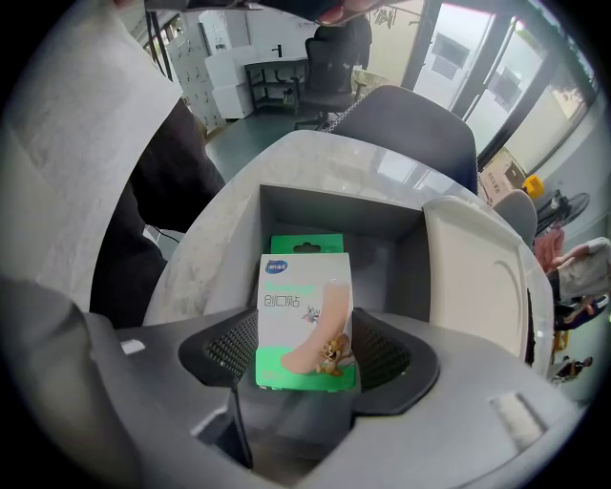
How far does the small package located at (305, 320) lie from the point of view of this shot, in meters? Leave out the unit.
0.10
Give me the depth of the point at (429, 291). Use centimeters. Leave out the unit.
7
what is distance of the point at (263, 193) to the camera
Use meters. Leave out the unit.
0.11
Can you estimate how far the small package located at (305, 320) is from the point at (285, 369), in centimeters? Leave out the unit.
4
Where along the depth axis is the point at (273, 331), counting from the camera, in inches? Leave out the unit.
4
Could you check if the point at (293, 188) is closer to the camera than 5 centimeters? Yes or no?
no
